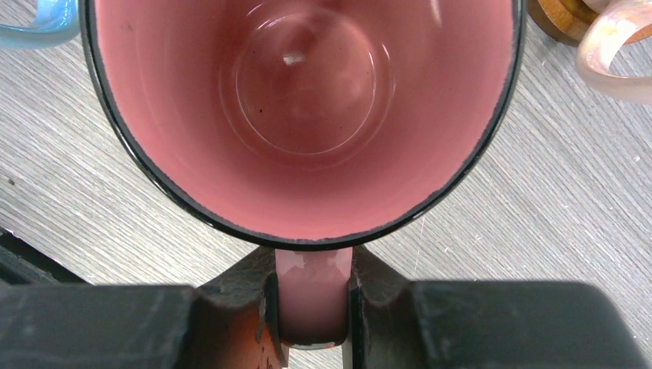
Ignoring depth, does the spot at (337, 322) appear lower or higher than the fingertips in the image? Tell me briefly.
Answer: In the image, the spot at (337, 322) appears lower than the fingertips.
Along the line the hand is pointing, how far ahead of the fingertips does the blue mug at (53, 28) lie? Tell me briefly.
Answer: 1.9 inches.
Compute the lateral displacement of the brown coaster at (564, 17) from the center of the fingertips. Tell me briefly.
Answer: Just about 5.3 inches right.
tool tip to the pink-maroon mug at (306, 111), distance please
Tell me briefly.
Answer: Estimated at 2.5 inches.
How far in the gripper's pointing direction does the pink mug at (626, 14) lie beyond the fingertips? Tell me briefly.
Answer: 3.0 inches from the fingertips.
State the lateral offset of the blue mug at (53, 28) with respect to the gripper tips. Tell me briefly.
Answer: Roughly 4.0 inches left for the blue mug at (53, 28).
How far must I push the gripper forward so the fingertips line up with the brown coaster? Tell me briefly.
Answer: 4.0 inches along the approach axis.
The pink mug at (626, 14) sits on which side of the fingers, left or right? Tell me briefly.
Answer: Confirmed: right.
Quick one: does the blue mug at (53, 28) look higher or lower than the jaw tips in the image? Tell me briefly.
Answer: The blue mug at (53, 28) is higher in the image.
